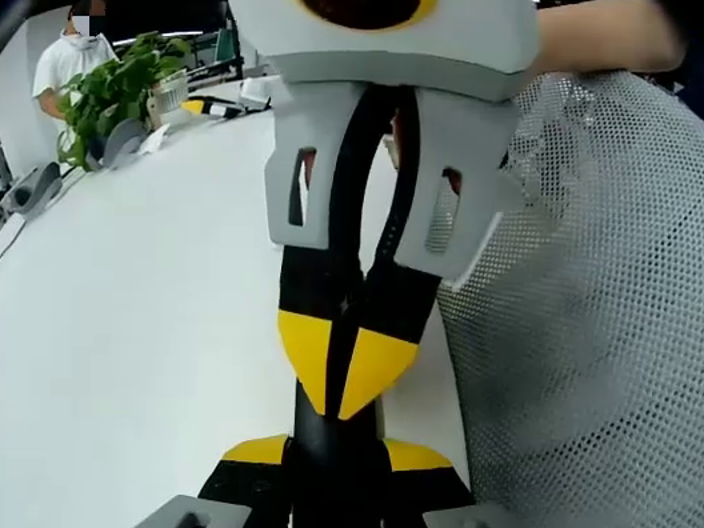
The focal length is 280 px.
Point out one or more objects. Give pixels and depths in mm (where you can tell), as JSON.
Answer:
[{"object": "table", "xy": [138, 356], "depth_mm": 135}, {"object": "remote", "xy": [331, 490], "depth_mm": 82}, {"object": "plant", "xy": [118, 90]}, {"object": "person", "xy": [71, 56]}]

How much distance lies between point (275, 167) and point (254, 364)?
0.345 feet

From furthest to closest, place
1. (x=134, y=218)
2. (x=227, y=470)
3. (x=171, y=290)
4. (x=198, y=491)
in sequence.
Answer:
1. (x=134, y=218)
2. (x=171, y=290)
3. (x=198, y=491)
4. (x=227, y=470)

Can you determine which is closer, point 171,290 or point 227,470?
point 227,470

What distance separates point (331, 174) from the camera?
85mm

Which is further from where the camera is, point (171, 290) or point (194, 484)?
point (171, 290)

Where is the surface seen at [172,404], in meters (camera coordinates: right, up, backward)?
(-0.099, -0.074, -0.117)

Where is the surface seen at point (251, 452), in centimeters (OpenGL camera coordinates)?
(-3.4, -6.3, -7.6)

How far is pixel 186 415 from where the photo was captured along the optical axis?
0.376 ft

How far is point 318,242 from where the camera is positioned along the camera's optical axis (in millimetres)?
90

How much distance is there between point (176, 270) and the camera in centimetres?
18.9

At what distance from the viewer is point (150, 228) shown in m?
0.230

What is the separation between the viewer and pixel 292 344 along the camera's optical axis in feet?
0.314

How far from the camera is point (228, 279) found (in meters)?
0.184

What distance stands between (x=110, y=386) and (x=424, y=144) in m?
0.210

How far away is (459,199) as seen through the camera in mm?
79

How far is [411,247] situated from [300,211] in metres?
0.039

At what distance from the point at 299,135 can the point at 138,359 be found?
0.534ft
